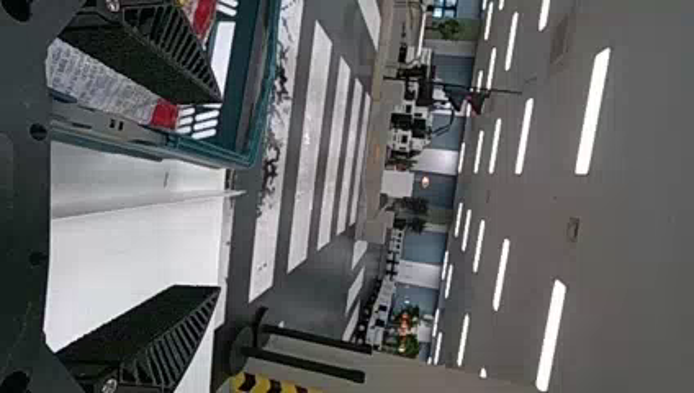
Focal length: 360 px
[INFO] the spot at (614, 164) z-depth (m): 3.07
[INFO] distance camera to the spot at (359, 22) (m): 4.56
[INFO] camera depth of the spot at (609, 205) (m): 3.05
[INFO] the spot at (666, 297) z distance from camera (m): 2.24
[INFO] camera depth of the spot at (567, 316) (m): 3.49
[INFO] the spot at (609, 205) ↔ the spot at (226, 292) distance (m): 3.18
